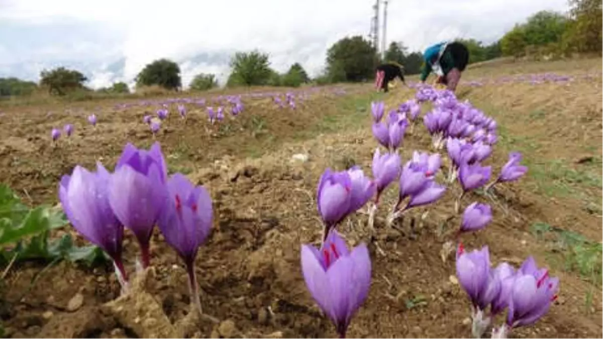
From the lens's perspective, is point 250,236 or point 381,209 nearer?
point 250,236

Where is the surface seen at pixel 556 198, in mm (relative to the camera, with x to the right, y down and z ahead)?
(1973, 226, 4121)

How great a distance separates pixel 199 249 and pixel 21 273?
20.1 inches

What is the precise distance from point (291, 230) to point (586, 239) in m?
2.09

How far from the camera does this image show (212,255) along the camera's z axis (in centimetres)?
161

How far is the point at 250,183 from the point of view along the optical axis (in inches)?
98.8

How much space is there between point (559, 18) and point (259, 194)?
75460 mm

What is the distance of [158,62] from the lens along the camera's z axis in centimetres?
4025

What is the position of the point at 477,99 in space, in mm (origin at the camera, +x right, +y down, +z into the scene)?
(4813, -1923, 14555)

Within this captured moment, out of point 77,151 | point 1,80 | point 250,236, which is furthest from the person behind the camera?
point 1,80

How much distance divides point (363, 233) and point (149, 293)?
3.12 ft

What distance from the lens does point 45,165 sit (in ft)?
17.1

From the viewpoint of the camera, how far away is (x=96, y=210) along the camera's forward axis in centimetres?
101

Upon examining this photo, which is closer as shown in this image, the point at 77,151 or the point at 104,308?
the point at 104,308

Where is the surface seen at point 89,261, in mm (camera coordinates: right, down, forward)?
(-528, 229, 1325)

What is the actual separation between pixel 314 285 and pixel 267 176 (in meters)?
1.67

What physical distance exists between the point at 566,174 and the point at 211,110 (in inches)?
197

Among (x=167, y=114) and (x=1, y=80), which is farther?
(x=1, y=80)

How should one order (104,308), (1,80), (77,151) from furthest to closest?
1. (1,80)
2. (77,151)
3. (104,308)

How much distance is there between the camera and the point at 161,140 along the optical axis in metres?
7.48

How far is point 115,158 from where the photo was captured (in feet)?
20.0

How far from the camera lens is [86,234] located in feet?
3.32

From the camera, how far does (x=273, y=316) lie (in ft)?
4.23
